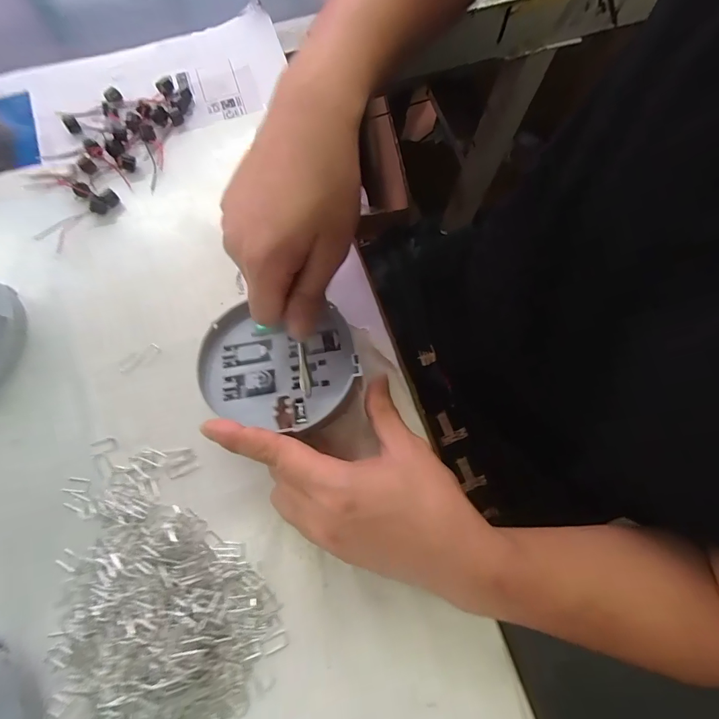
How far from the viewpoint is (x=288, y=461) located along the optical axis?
22.1 centimetres

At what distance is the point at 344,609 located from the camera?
0.827ft

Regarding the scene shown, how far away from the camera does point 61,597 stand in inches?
9.78

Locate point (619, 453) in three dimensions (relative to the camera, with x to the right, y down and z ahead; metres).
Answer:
(0.216, 0.078, 0.331)

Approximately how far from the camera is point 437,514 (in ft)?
0.698

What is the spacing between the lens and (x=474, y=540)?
0.212 meters

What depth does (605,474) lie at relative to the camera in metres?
0.330

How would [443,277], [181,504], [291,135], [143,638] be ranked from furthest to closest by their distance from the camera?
[443,277]
[181,504]
[143,638]
[291,135]

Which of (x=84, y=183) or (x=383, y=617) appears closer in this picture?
(x=383, y=617)

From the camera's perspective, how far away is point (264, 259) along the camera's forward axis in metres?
0.212

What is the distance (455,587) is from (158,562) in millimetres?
180

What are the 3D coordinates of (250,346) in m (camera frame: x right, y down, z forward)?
(-0.076, -0.009, 0.279)

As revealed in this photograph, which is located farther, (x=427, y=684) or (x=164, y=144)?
(x=164, y=144)

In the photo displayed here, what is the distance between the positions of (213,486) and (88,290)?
17.6cm

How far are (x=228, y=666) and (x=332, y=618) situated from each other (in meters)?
0.066

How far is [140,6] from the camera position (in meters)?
1.227

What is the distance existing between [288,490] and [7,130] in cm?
38.0

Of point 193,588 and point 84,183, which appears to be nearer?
point 193,588

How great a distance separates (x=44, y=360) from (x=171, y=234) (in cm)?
12.9

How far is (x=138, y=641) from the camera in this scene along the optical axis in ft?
0.739

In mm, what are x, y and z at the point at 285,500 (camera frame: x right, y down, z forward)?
(-44, 83, 235)

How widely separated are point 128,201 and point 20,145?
0.365 ft

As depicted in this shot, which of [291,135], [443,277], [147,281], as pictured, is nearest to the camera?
[291,135]
